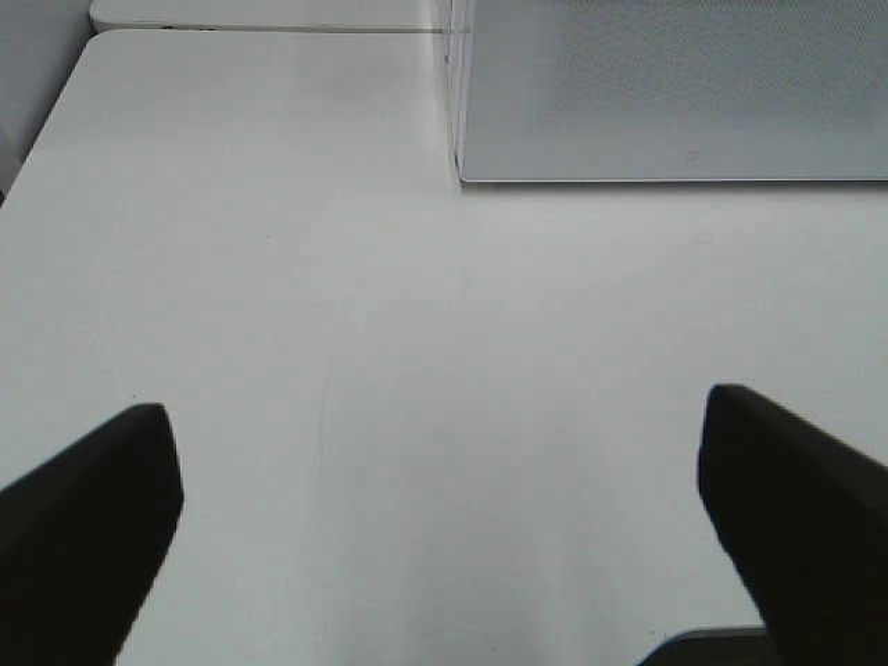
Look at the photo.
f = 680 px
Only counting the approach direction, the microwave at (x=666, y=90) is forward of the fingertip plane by 15.4 in.
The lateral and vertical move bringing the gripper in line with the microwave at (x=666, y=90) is 6.3 in to the right and 1.6 in up.
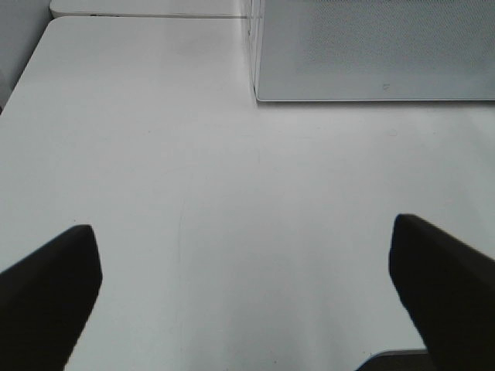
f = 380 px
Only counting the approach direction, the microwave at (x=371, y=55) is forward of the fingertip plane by 15.5 in.
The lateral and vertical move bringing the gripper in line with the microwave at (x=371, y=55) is 6.4 in to the right and 1.4 in up.
